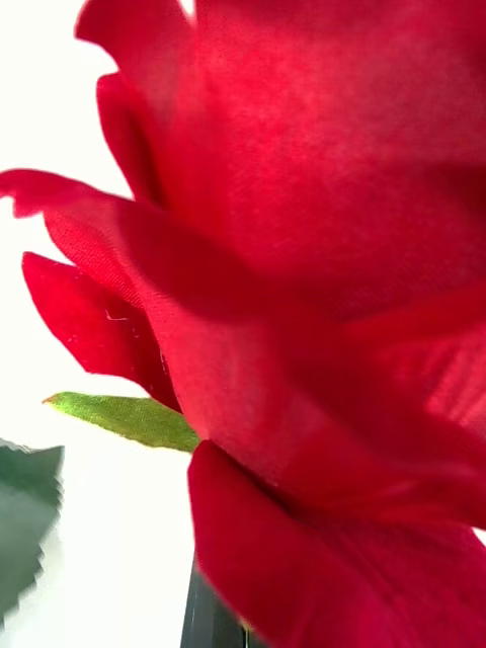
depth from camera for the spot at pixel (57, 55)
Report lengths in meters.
approximately 0.120 meters

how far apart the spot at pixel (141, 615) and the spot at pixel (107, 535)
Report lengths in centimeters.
approximately 3.7 centimeters

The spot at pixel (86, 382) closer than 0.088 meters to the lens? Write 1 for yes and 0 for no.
0

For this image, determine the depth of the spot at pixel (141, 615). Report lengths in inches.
approximately 6.0 inches

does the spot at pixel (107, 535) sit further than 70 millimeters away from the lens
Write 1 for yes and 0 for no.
1

